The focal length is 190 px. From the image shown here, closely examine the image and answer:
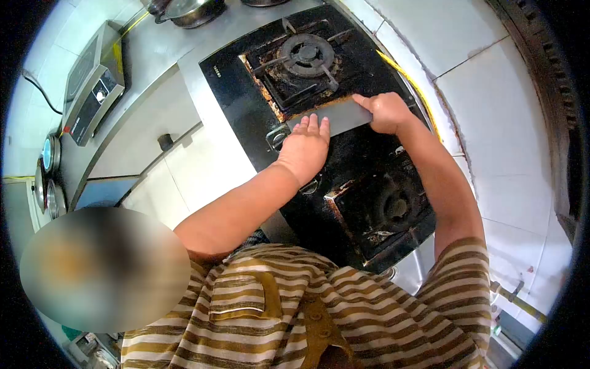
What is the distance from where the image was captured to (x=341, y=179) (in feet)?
1.342

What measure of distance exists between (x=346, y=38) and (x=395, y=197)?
432 mm

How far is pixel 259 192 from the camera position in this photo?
0.906 feet

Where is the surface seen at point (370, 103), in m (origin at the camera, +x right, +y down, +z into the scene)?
(0.160, -0.144, 0.349)

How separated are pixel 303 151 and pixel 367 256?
1.028 ft

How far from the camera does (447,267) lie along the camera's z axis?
164mm

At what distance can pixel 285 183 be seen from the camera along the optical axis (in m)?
0.295

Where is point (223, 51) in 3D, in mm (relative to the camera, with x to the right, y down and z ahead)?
(-184, -324, 404)

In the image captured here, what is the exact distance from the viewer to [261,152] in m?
0.413

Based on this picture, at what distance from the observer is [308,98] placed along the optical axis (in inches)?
15.85

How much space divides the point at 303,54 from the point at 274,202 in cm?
33.7

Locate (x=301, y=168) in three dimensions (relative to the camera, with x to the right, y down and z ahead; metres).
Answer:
(0.014, -0.009, 0.308)

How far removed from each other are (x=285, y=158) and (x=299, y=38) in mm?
311

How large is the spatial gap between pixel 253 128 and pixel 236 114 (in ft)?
0.183

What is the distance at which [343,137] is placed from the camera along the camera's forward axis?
419 mm

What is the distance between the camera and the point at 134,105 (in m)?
0.521

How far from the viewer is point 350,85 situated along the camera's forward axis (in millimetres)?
410
